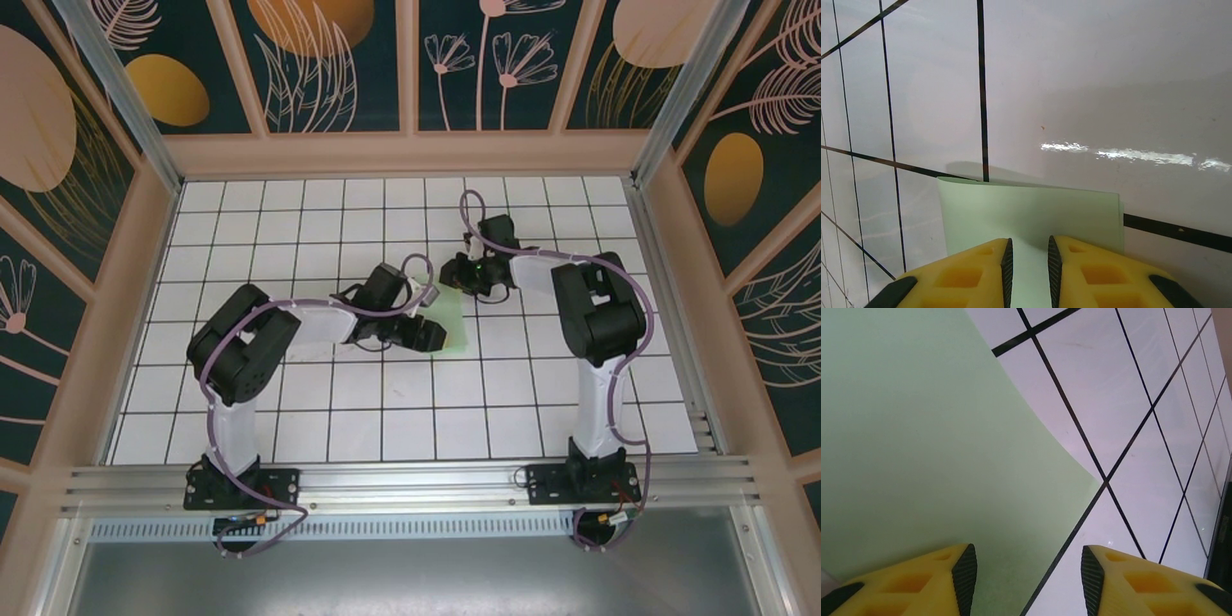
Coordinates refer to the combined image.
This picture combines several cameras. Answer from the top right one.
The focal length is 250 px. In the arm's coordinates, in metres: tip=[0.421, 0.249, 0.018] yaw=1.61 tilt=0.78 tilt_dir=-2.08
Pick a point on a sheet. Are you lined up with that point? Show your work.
Sheet: pixel (1026, 215)
Going straight down, the gripper lands at: (1043, 243)
Gap right in the picture: about -0.008 m
Gap up in the picture: about 0.009 m
Picture right, in the arm's axes = (cos(yaw), sin(yaw)) = (cos(1.61), sin(1.61)) = (-0.039, 0.999)
Picture up, in the arm's axes = (-sin(yaw), cos(yaw)) = (-0.999, -0.039)
Move = gap right * picture right + gap up * picture up = -0.008 * (-0.039, 0.999) + 0.009 * (-0.999, -0.039) = (-0.009, -0.008) m
New position = tip + move = (0.421, 0.249) + (-0.009, -0.008) = (0.412, 0.241) m
Length of the move = sqrt((-0.009)^2 + (-0.008)^2) = 0.012 m
Lined up (within 0.02 m)? 0.012 < 0.02, so yes
